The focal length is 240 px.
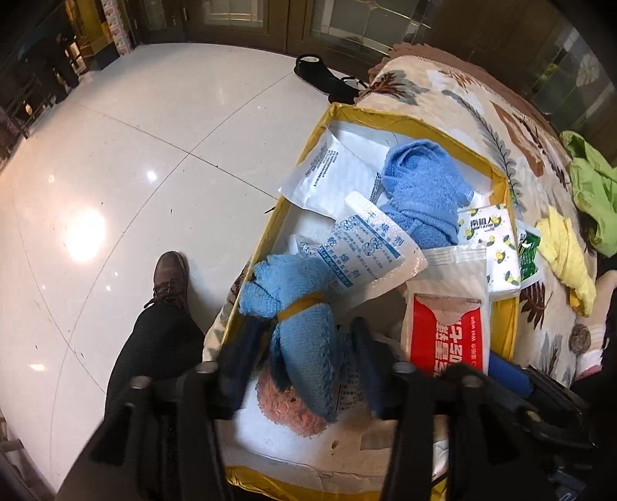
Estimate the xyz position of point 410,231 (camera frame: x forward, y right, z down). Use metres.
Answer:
(0.131, 0.062, -0.017)

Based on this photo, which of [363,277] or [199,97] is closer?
[363,277]

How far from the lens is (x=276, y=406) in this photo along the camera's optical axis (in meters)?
0.110

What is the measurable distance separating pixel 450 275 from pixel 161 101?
3.923 feet

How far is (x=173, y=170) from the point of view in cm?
62.9

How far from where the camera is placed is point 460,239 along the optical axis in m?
0.156

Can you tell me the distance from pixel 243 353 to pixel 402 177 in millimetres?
147

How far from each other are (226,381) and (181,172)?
28.92 inches

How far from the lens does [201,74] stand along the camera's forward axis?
31.43 inches

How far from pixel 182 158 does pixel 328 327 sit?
77.0 cm

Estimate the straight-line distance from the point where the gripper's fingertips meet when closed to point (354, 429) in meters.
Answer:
0.093

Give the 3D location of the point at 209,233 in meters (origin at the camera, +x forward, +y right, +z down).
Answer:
(0.587, -0.255, -0.071)

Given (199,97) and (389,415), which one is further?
(199,97)

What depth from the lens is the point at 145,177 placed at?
616 mm

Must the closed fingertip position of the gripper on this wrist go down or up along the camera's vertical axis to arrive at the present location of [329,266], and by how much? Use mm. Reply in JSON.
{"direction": "up", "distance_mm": 31}

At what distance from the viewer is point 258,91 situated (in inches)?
30.05

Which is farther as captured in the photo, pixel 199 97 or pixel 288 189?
pixel 199 97

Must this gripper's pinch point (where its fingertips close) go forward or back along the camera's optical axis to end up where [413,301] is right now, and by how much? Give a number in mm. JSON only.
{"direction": "back", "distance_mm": 22}

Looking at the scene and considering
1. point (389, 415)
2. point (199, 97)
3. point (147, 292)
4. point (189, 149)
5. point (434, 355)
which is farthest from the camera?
point (199, 97)

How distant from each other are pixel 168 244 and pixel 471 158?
2.182 feet

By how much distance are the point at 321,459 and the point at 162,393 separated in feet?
0.426

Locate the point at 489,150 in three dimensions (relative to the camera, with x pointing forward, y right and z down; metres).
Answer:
(0.223, 0.246, -0.149)

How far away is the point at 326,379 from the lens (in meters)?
0.090

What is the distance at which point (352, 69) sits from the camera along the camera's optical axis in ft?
2.729

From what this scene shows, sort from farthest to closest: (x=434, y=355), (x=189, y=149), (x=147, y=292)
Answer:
(x=189, y=149) > (x=147, y=292) > (x=434, y=355)

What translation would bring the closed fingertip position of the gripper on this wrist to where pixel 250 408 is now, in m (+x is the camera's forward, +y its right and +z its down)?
(0.004, -0.038, 0.065)

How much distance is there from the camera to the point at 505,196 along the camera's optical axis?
0.512 feet
